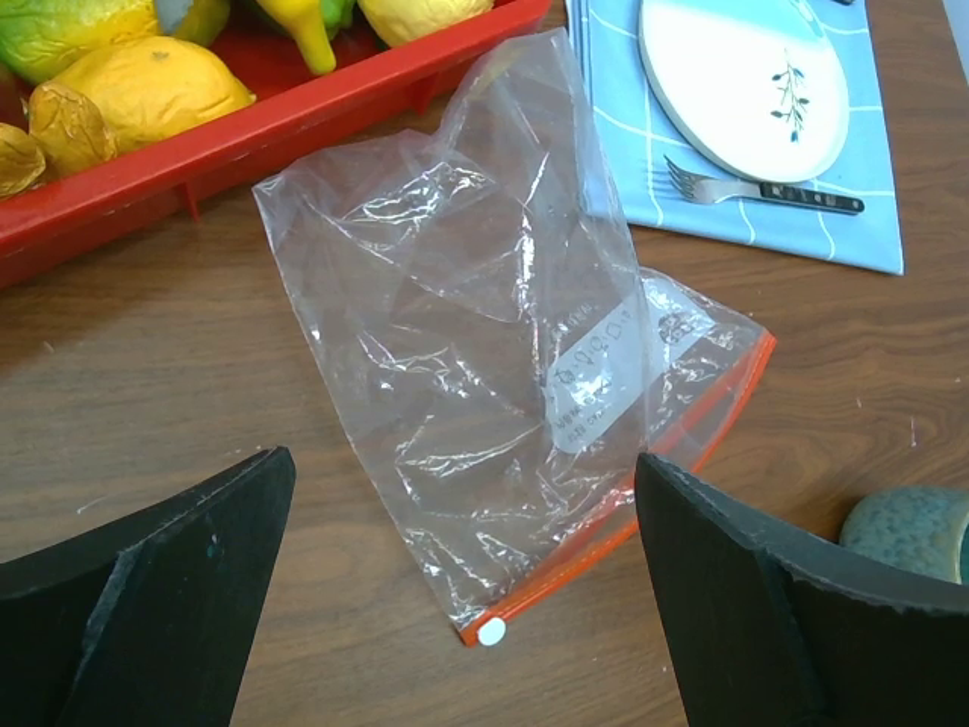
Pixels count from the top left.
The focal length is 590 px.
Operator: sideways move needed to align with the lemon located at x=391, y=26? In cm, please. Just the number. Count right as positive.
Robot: -4.3
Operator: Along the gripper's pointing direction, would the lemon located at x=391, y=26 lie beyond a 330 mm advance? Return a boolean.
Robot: false
